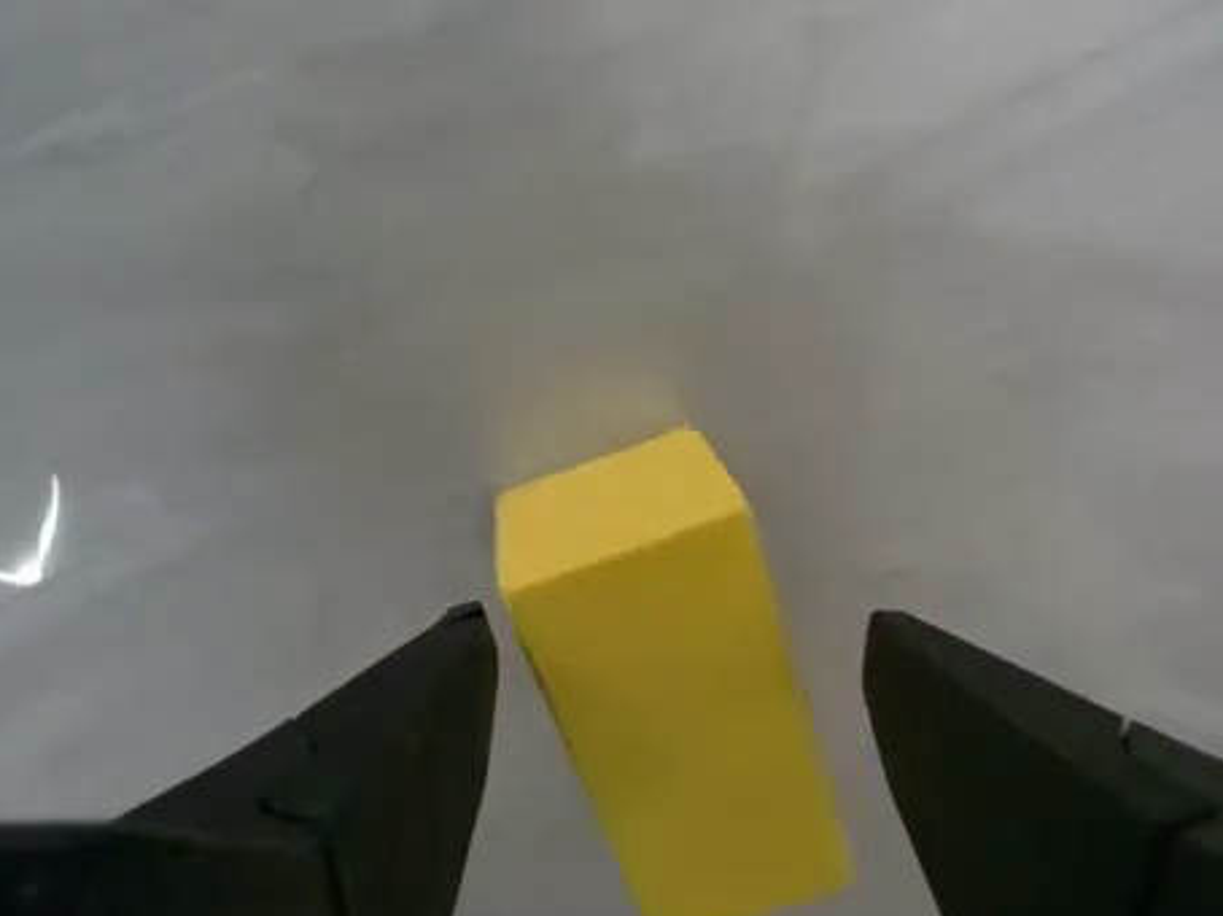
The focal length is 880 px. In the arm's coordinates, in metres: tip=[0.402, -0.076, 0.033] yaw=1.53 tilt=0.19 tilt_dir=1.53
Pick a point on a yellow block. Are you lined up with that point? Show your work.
Yellow block: pixel (666, 677)
Going straight down, the gripper lands at: (686, 645)
Offset right in the picture: about -0.005 m
Offset up in the picture: about 0.002 m
Picture right, in the arm's axes = (cos(yaw), sin(yaw)) = (cos(1.53), sin(1.53)) = (0.041, 0.999)
Picture up, in the arm's axes = (-sin(yaw), cos(yaw)) = (-0.999, 0.041)
Move = offset right * picture right + offset up * picture up = -0.005 * (0.041, 0.999) + 0.002 * (-0.999, 0.041) = (-0.002, -0.005) m
New position = tip + move = (0.402, -0.076) + (-0.002, -0.005) = (0.400, -0.081) m
Distance to move = sqrt((-0.002)^2 + (-0.005)^2) = 0.005 m
Lined up (within 0.02 m)? 0.005 < 0.02, so yes
